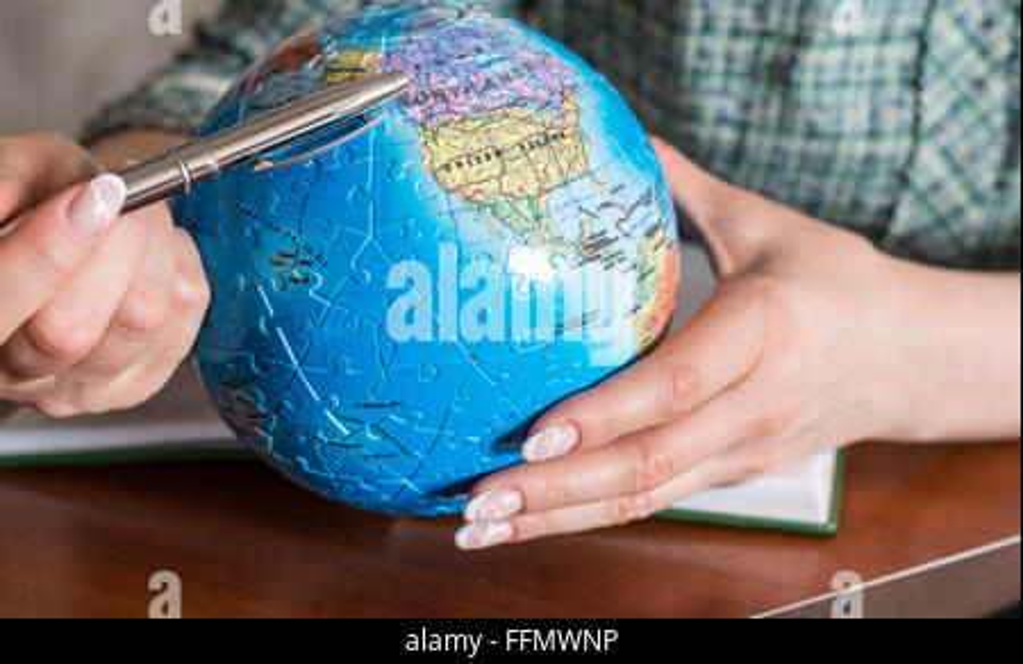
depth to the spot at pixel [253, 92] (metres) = 0.520
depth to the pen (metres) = 0.475
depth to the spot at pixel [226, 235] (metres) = 0.501
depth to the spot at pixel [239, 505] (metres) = 0.602
